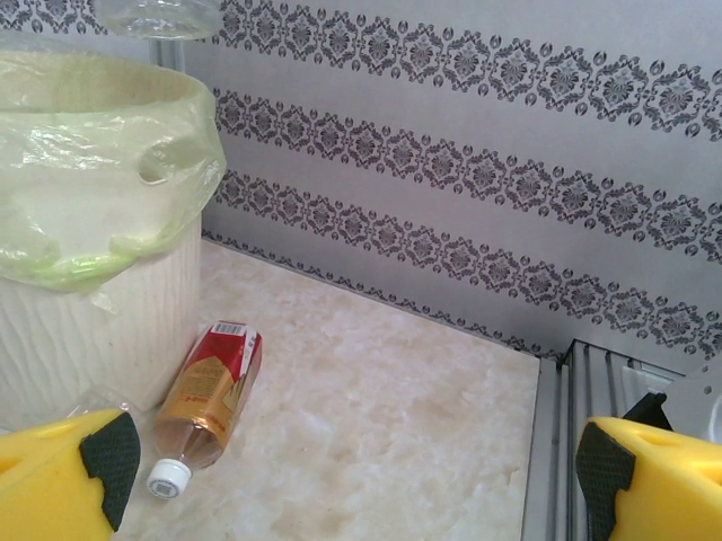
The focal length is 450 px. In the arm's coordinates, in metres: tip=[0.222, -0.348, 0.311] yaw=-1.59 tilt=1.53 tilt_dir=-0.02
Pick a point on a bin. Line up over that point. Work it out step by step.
Bin: pixel (68, 338)
Spot straight below the gripper: below the picture
Gap right in the picture: about -0.208 m
Gap up in the picture: about 0.216 m
Picture right, in the arm's axes = (cos(yaw), sin(yaw)) = (cos(-1.59), sin(-1.59)) = (-0.019, -1.000)
Picture up, in the arm's axes = (-sin(yaw), cos(yaw)) = (1.000, -0.019)
Move = gap right * picture right + gap up * picture up = -0.208 * (-0.019, -1.000) + 0.216 * (1.000, -0.019) = (0.220, 0.204) m
Goal = tip + move = (0.222, -0.348) + (0.220, 0.204) = (0.442, -0.144) m
Distance to move = sqrt(0.220^2 + 0.204^2) = 0.300 m
Lined up before the move (within 0.02 m)? 0.300 >= 0.02, so no
